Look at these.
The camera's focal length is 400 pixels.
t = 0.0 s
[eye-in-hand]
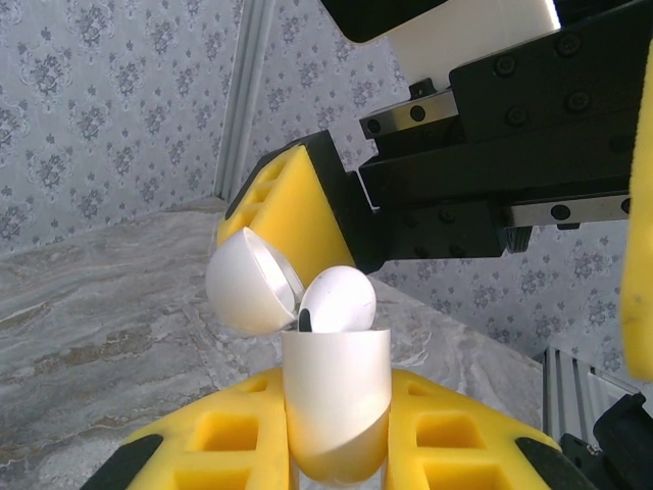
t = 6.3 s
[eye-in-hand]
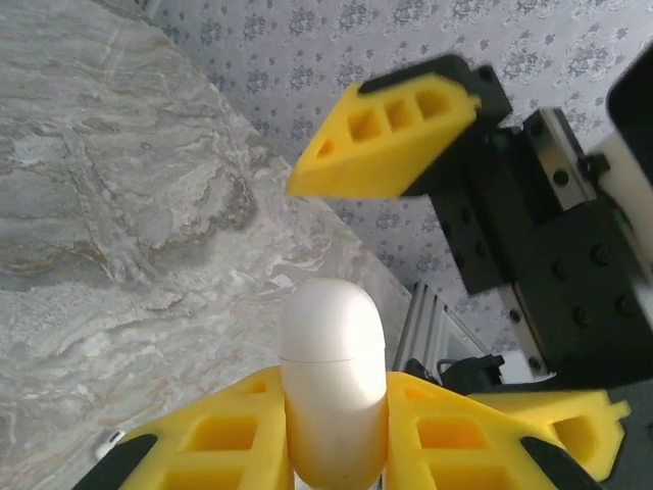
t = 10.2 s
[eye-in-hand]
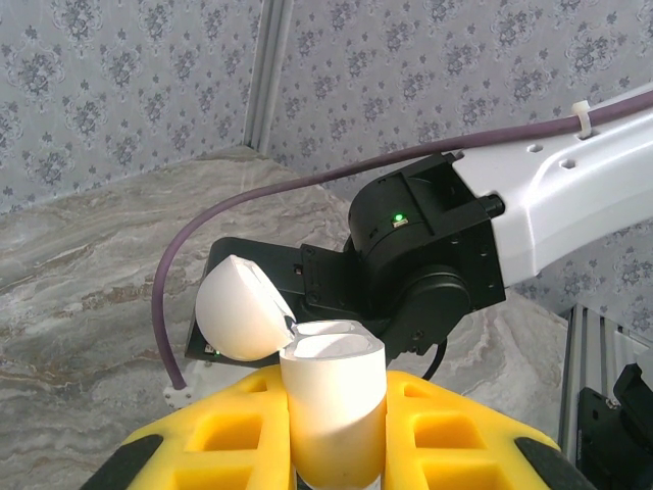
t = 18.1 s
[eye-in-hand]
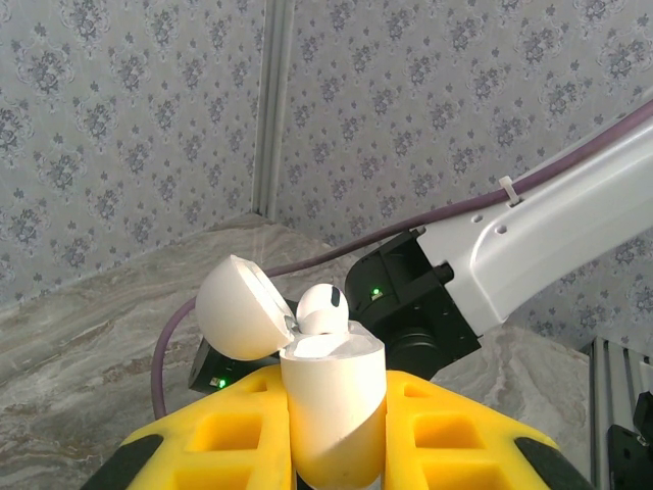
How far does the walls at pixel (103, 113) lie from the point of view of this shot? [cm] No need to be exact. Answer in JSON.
{"estimate_cm": 58}
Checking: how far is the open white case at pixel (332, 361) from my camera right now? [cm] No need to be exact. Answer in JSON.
{"estimate_cm": 7}
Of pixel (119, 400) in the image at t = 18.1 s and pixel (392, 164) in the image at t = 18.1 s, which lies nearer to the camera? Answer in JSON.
{"estimate": "pixel (119, 400) in the image at t = 18.1 s"}
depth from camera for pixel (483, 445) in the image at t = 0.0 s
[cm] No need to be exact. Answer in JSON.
{"estimate_cm": 6}
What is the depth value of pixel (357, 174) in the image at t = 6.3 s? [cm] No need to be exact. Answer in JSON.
{"estimate_cm": 14}
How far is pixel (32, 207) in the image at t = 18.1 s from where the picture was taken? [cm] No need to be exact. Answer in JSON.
{"estimate_cm": 54}
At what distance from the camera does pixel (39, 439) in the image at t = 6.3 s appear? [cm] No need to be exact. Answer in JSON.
{"estimate_cm": 27}
